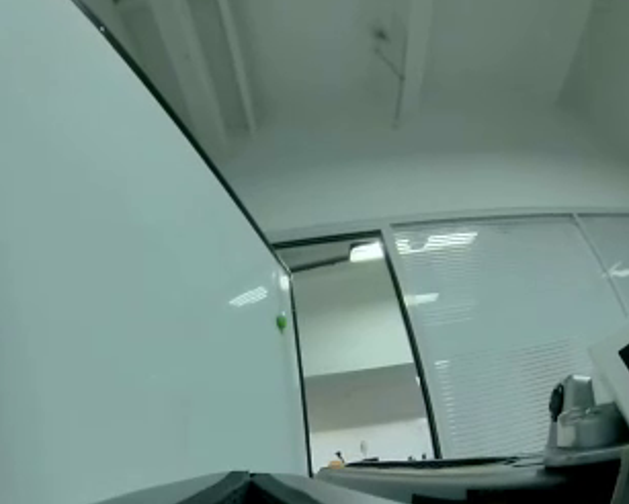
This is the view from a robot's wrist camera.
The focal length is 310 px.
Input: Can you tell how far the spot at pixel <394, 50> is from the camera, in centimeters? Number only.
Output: 201.6
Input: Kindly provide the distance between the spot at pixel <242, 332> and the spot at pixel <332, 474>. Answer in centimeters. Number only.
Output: 26.6
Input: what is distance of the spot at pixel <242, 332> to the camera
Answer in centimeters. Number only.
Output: 36.6
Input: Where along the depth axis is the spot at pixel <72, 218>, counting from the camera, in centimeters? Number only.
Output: 16.4
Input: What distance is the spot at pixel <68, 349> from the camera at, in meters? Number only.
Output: 0.129
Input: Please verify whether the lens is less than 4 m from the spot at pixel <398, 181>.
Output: yep
